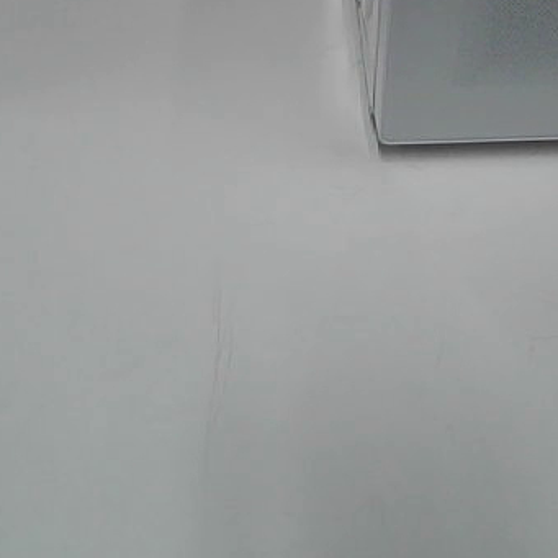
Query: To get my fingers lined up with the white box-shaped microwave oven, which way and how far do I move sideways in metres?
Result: right 0.127 m
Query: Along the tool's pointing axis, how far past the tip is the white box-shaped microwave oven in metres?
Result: 0.372 m
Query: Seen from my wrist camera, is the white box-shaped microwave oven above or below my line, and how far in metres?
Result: up 0.038 m
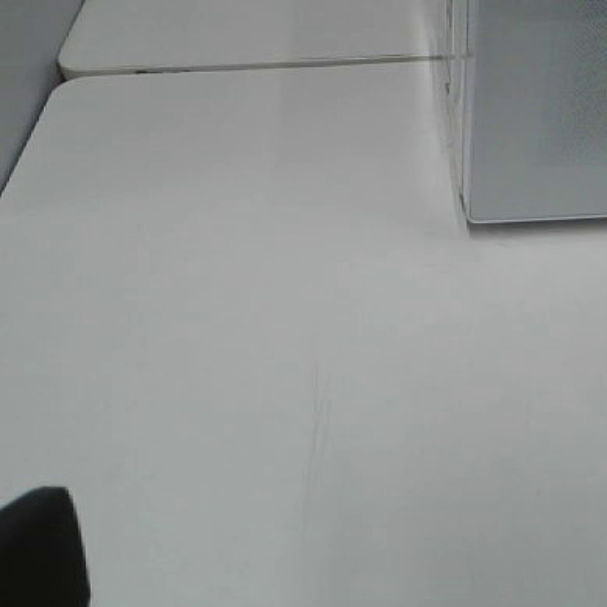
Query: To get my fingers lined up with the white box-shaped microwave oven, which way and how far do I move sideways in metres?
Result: right 0.123 m
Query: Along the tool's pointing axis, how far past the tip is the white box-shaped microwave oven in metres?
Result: 0.373 m
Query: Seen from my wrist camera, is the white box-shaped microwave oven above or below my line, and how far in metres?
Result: up 0.038 m
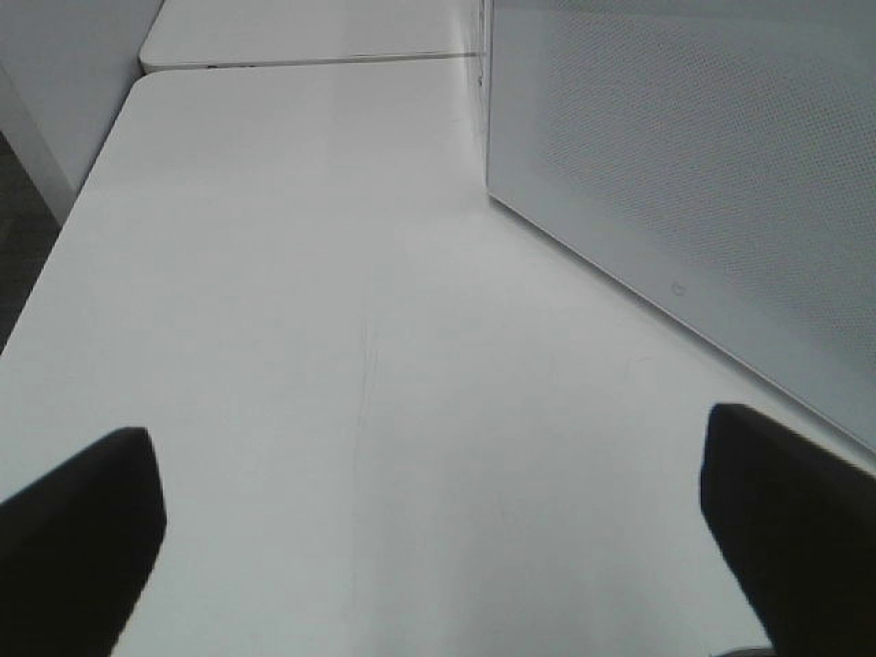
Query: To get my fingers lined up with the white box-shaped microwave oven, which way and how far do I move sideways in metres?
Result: right 0.144 m
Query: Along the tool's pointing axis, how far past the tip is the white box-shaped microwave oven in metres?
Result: 0.278 m
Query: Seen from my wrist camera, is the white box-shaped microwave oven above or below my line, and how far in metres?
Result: up 0.021 m
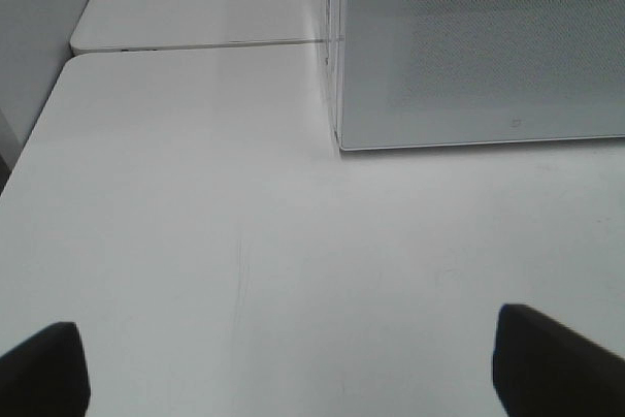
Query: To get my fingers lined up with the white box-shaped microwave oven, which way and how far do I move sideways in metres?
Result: right 0.126 m
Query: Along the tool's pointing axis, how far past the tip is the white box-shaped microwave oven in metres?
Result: 0.380 m
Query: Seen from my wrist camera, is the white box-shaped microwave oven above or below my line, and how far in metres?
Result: up 0.037 m
